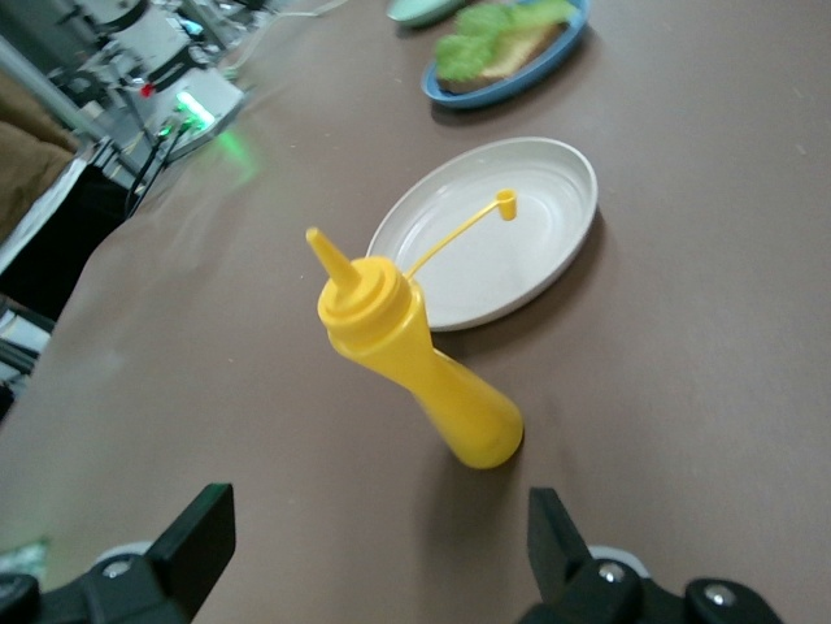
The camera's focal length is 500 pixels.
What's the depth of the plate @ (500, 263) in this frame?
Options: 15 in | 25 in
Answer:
15 in
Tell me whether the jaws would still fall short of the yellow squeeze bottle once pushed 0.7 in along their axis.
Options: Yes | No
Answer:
Yes
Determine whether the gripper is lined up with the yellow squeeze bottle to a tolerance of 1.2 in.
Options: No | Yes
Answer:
No
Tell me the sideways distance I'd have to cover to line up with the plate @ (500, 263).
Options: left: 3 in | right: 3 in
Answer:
right: 3 in
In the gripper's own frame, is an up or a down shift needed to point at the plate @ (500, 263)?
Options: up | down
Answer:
up
